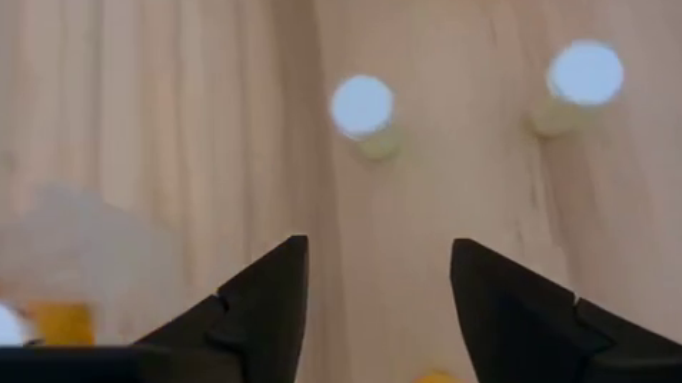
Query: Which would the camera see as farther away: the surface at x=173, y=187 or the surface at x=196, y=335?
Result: surface at x=173, y=187
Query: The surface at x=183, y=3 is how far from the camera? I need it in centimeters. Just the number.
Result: 30
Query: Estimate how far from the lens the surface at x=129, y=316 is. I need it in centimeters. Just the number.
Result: 27
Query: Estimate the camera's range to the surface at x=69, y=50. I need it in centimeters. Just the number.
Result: 31
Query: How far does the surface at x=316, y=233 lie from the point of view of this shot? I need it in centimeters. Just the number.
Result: 26
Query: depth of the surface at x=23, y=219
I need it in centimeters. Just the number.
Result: 29
